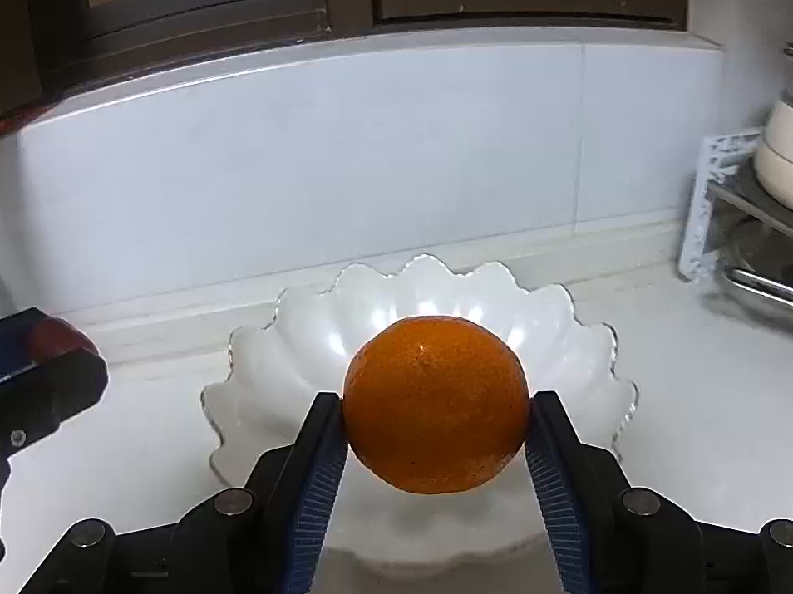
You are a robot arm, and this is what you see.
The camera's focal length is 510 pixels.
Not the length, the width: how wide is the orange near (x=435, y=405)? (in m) 0.041
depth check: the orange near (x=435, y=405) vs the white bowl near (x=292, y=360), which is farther white bowl
